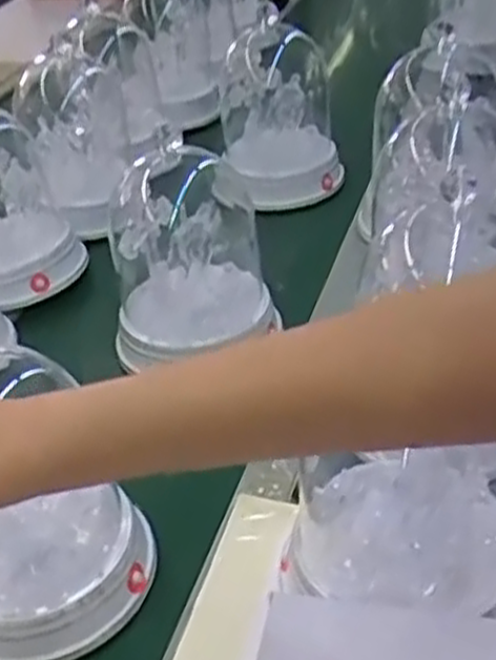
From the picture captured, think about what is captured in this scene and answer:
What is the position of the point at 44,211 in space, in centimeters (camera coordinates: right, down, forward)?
(-21.3, -12.2, 87.8)

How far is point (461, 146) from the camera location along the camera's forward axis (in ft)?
2.677

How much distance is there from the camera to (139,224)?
0.701m

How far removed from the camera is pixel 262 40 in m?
0.923

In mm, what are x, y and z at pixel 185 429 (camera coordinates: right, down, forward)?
(-23, 37, 308)

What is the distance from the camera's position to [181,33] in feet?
3.707

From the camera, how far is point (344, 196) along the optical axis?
100.0 centimetres

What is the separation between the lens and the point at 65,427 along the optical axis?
0.316 meters

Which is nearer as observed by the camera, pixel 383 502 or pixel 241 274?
pixel 383 502

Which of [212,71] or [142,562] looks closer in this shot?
[142,562]

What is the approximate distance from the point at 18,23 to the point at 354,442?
1.694 metres

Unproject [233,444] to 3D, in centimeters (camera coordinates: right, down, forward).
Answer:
(-0.5, 4.4, 31.6)

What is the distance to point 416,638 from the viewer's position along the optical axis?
39.5 centimetres

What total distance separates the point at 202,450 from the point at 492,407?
110 mm

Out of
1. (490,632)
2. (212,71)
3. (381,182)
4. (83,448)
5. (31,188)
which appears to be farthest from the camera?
(212,71)

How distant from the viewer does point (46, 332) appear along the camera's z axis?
87.6 centimetres

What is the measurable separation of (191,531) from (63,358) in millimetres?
365

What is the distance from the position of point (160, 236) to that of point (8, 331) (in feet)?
0.589

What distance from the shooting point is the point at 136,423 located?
0.311 meters

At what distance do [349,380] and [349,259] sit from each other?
25.26 inches

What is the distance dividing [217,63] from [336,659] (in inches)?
36.80

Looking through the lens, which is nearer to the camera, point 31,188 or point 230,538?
point 230,538

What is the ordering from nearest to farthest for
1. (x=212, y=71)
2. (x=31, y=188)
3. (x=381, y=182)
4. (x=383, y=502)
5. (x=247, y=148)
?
(x=383, y=502) → (x=381, y=182) → (x=31, y=188) → (x=247, y=148) → (x=212, y=71)
